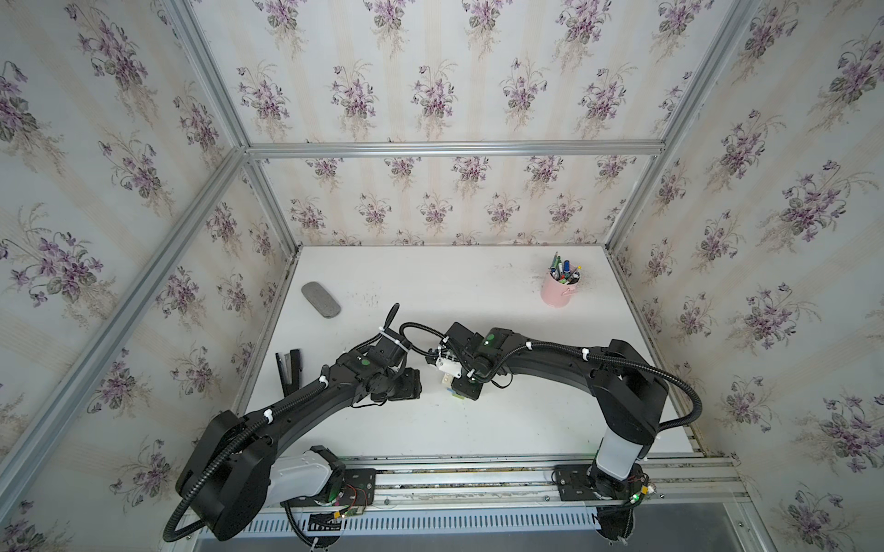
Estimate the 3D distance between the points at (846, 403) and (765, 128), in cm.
54.3
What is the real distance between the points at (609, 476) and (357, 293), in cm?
80.8
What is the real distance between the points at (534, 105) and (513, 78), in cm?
9.1
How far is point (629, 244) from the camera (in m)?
1.185
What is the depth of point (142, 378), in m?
0.647
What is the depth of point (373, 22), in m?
0.763
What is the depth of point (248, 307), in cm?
99.0
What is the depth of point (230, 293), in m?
0.913
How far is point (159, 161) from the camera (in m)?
0.686
